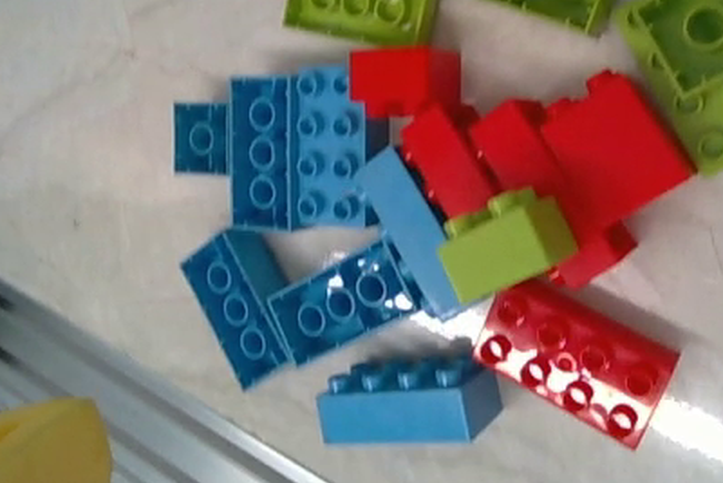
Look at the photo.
Query: To slide the stray red lego at <599, 369> until it touches the light blue brick at <438, 397>, which way, right or left, must the stray red lego at <599, 369> be pushed as seen in the image?
Result: left
Query: Suppose the stray red lego at <599, 369> and a cup placed at the exact middle of the image trade positions. Which way does the stray red lego at <599, 369> travel, left or right?
Result: left
Query: Cutting away the image from the bottom up, is the lime brick at <382, 6> gone before the light blue brick at <438, 397>?
Result: no
